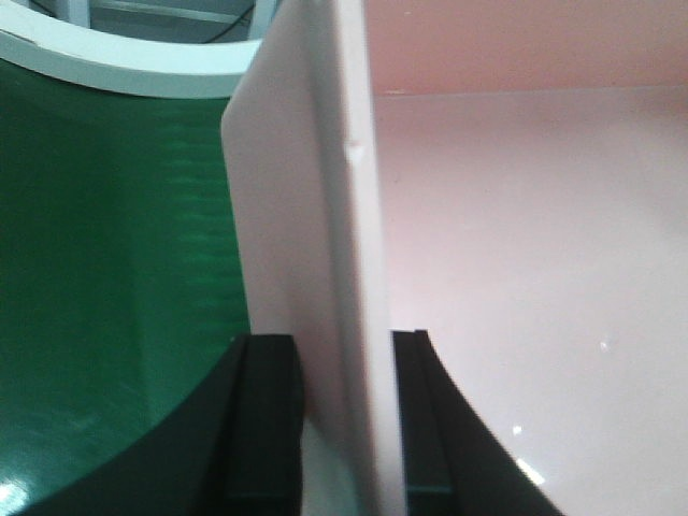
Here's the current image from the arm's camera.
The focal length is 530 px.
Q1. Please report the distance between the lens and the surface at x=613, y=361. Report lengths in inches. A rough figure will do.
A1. The surface at x=613, y=361 sits about 10 inches away.

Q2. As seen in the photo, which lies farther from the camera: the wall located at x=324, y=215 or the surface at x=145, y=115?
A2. The surface at x=145, y=115 lies farther out.

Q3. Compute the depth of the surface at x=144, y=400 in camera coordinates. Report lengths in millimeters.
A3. I'd say 371 millimeters.

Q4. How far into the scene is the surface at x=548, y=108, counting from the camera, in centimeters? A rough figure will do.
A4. Roughly 27 centimeters.

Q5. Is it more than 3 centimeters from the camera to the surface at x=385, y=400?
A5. yes

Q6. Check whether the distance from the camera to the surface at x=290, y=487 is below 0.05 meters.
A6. no

